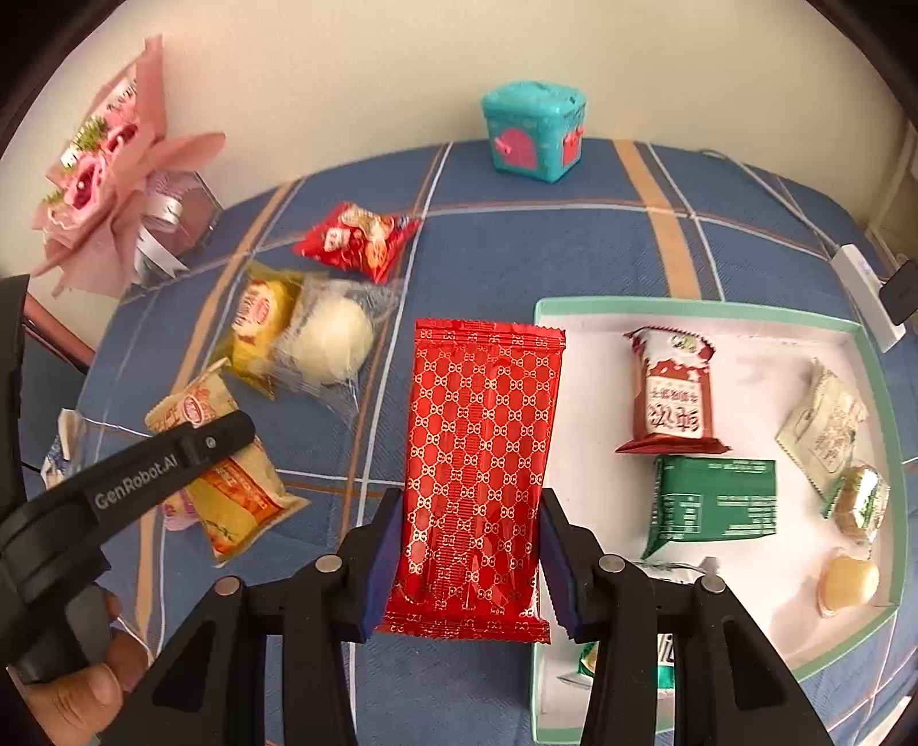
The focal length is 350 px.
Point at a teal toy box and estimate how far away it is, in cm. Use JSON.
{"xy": [534, 138], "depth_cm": 23.6}
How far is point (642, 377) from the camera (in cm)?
17.4
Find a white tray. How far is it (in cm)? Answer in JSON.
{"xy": [689, 307], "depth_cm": 17.6}
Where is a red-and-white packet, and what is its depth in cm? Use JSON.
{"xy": [672, 391], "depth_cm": 16.0}
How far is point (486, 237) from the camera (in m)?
0.253
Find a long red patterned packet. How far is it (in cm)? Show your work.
Pixel: (482, 414)
Edges: (404, 476), (542, 484)
Size in pixels = √((542 − 404)² + (484 − 476)²) = 138 px
Actual size ≈ 4.3 cm
Distance from the camera = focal length × actual size ÷ size in pixels = 350 × 4.3 ÷ 138 = 10.9 cm
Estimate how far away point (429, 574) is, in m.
0.100
